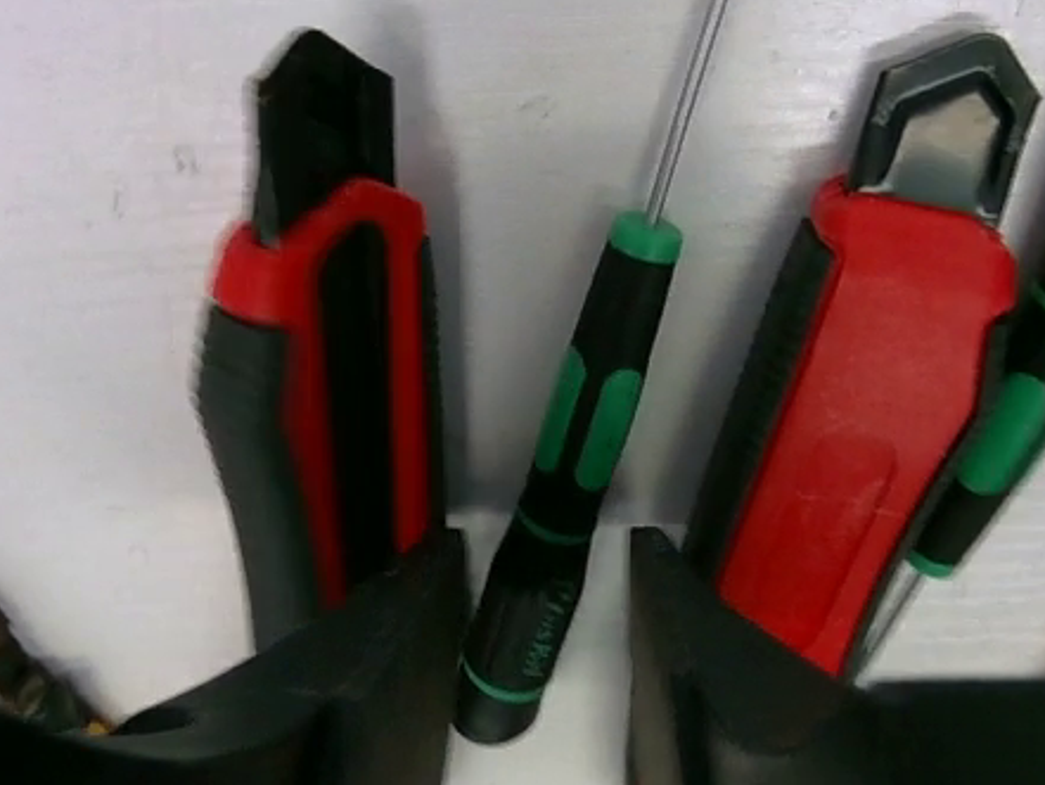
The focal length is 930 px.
**Edge to edge, how wide is the handle at (517, 632) in mm?**
11

**Quick one: depth of the handle at (517, 632) in mm?**
150

